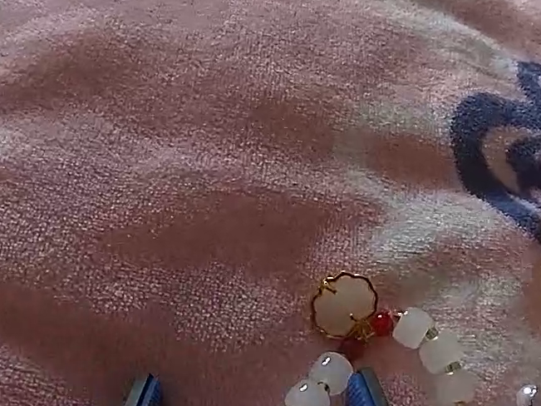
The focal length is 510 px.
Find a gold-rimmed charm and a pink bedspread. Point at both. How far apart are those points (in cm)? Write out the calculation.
Gold-rimmed charm: at (344, 304), depth ≈ 12.6 cm
Pink bedspread: at (35, 105), depth ≈ 13.7 cm
Difference in the image plane ≈ 10.5 cm
Depth difference = 13.7 − 12.6 = 1.1 cm
Distance = √(difference in the image plane² + depth difference²) = √(10.5² + 1.1²) = 10.6 cm
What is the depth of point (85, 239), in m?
0.12
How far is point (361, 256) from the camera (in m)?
0.13
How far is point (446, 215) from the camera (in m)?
0.14
